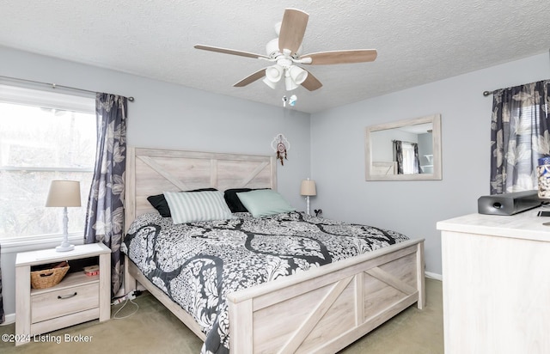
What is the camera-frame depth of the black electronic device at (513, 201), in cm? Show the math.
Edge pixels: (477, 207), (542, 200)
Physical size across the view ≈ 18.9 cm
Apparent size = √((542 − 477)² + (207 − 200)²) = 65 px
Focal length ≈ 290 px
Distance = focal length × physical size / apparent size = 290 × 18.9 / 65 = 84.3 cm
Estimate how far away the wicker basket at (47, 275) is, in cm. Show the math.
Edge pixels: (30, 281), (69, 268)
Physical size across the view ≈ 32.5 cm
Apparent size = √((69 − 30)² + (281 − 268)²) = 41 px
Distance = focal length × physical size / apparent size = 290 × 32.5 / 41 = 229.9 cm
